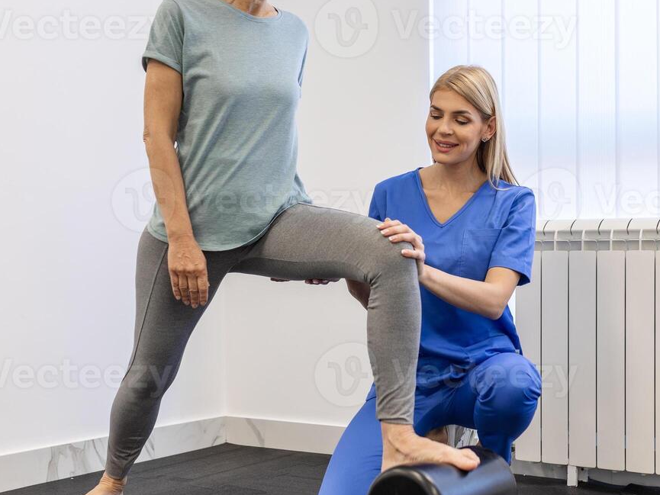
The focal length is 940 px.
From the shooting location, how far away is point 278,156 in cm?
205

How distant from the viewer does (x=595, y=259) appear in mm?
2582

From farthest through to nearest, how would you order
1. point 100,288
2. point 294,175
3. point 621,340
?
point 100,288, point 621,340, point 294,175

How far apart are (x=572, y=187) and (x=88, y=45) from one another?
1.56 meters

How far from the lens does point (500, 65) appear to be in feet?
9.51

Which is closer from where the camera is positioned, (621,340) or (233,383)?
(621,340)

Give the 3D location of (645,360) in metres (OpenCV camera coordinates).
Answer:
(0.85, 0.30, 2.49)

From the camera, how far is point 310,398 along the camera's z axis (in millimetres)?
3272

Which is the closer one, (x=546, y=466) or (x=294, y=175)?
(x=294, y=175)

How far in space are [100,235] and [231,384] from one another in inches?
30.9

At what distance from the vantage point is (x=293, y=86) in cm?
210

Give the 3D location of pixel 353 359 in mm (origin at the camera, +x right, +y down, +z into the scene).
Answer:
(81, 377, 3191)

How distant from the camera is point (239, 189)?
2013mm

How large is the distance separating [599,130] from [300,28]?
1015mm

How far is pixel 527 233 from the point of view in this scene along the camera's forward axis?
215cm

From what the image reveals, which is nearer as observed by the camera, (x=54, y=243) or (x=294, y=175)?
(x=294, y=175)

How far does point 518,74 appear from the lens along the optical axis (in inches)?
112

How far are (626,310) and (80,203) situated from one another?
1.66m

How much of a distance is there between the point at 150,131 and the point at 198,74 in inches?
6.2

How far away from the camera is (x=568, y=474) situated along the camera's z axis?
2633 millimetres

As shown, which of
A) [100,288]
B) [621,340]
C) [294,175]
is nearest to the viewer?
[294,175]

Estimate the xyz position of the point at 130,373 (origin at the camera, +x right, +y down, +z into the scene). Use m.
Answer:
(-0.44, 0.28, 2.16)

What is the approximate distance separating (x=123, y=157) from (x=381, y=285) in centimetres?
155
